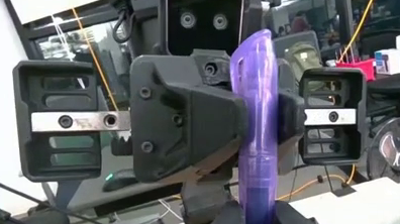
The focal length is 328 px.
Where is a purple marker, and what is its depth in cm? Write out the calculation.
Pixel: (252, 128)
Edge pixels: (240, 171), (277, 169)
Size in pixels = sqrt((277 - 240)^2 + (171 - 169)^2) = 37 px
Real size ≈ 1.1 cm
Depth = focal length * real size / size in pixels = 328 * 1.1 / 37 = 9.8 cm
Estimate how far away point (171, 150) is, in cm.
14.4
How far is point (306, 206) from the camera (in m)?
0.725
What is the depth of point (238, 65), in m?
0.100
